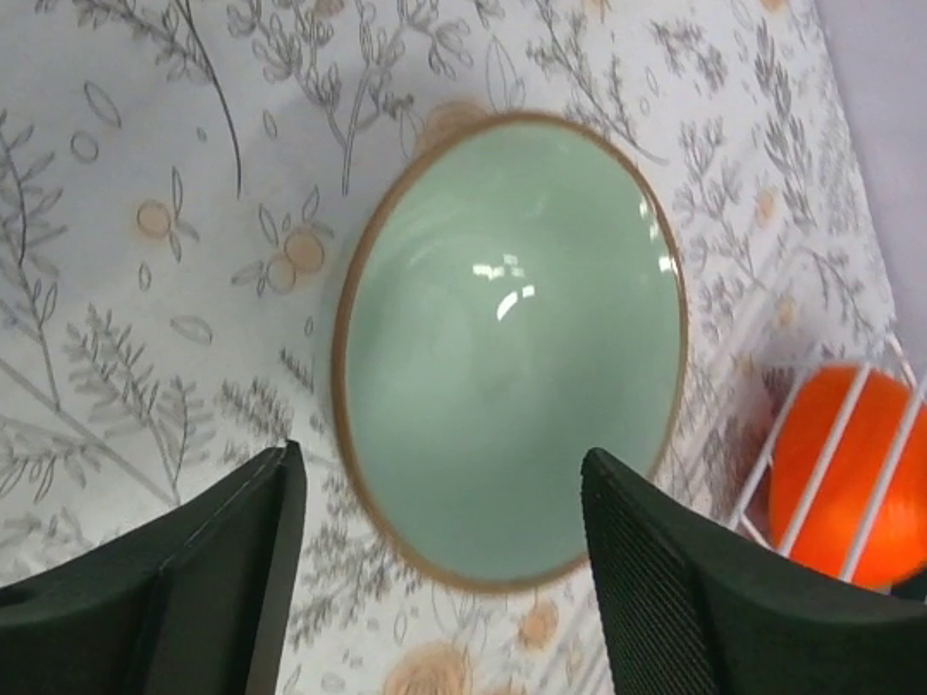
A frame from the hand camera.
Query: How far forward must the end effector still travel before its fingertips draw level with the pale mint green bowl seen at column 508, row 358?
A: 20.1 centimetres
B: 7.3 centimetres
C: 12.1 centimetres
Result: B
Query: How far to the side of the end effector does the pale mint green bowl lie?
A: 2.1 centimetres to the right
B: 2.1 centimetres to the left
Result: A
